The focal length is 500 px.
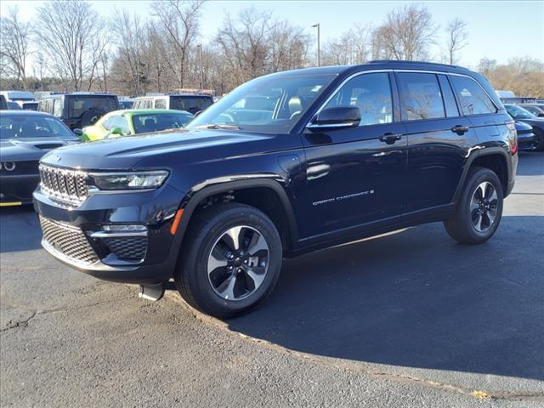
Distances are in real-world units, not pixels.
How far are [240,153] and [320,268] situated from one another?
1.79 metres

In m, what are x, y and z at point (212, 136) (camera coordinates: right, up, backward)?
(-0.46, 0.53, -3.90)

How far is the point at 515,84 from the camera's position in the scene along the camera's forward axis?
193 feet

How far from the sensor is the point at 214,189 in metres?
3.44

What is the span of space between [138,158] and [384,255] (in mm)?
3049

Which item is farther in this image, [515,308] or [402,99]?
[402,99]

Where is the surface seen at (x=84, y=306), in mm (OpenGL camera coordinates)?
(-1517, -829, -4016)

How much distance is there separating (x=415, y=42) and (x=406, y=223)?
45954mm

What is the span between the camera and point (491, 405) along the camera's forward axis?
2658 millimetres

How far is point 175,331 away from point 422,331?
1754mm

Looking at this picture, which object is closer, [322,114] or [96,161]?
[96,161]

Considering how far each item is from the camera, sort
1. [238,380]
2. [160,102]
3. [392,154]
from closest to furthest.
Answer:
[238,380] → [392,154] → [160,102]

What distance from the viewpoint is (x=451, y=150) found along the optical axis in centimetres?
502

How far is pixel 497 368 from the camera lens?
9.84ft

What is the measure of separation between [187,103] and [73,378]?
1272 centimetres

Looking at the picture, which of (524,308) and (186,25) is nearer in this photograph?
(524,308)

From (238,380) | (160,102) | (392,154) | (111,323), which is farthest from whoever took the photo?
(160,102)

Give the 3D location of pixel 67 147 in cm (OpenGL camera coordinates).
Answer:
(-160, 44, -387)

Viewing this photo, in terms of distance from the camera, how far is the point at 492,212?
5715mm

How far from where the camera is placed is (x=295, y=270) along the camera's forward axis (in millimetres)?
4824

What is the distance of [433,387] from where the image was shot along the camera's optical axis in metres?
2.82

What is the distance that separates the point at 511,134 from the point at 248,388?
458cm

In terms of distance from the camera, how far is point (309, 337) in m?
3.42
